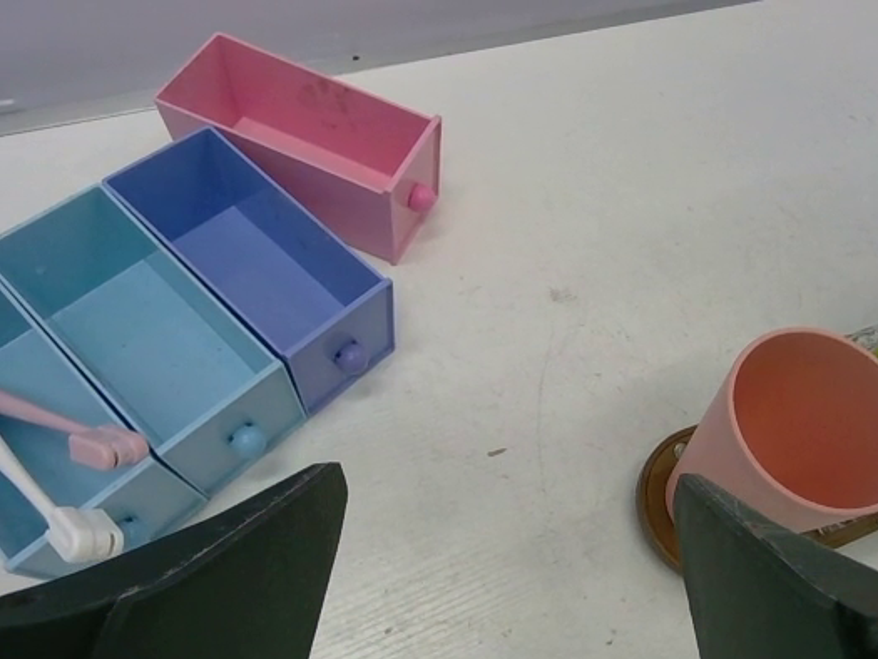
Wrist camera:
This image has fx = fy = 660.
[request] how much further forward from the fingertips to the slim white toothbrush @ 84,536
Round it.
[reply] 5 cm
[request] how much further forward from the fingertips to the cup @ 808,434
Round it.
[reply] 13 cm
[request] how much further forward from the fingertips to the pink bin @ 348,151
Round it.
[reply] 37 cm
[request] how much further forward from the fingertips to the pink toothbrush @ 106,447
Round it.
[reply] 9 cm
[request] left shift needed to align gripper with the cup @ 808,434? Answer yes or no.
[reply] no
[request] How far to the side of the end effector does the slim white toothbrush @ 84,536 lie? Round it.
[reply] left 18 cm
